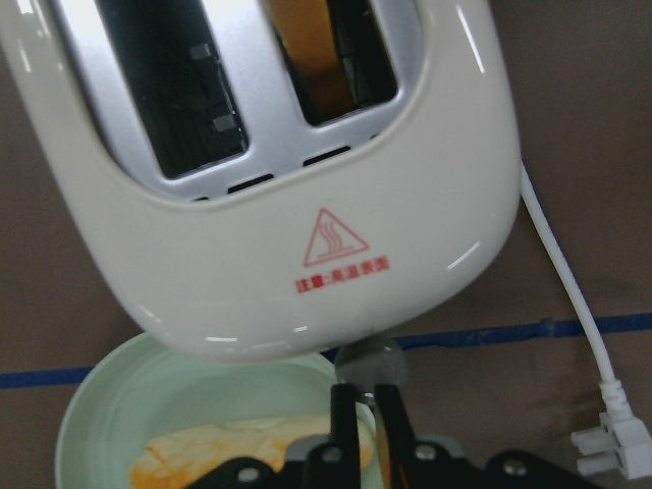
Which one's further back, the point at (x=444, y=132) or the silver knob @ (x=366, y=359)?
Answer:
the silver knob @ (x=366, y=359)
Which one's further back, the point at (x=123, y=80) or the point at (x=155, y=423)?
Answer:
the point at (x=155, y=423)
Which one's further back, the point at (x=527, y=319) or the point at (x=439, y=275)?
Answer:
the point at (x=527, y=319)
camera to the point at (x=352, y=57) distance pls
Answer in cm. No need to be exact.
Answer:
roughly 13 cm
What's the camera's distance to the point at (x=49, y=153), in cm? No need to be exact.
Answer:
roughly 13 cm
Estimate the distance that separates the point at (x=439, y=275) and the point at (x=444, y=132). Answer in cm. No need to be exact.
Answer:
roughly 4 cm
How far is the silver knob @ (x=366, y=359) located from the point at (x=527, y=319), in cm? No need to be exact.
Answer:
roughly 16 cm
